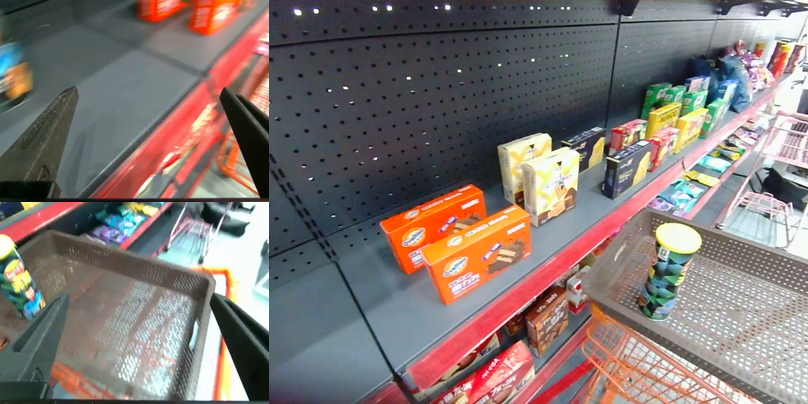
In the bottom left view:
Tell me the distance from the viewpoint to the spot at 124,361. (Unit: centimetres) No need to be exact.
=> 43 cm
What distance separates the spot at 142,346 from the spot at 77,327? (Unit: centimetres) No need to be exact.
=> 18 cm
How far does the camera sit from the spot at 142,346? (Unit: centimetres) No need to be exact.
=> 46 cm
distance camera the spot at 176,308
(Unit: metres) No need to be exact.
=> 0.53 m
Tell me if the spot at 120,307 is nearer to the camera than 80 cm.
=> yes
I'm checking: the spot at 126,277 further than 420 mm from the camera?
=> yes
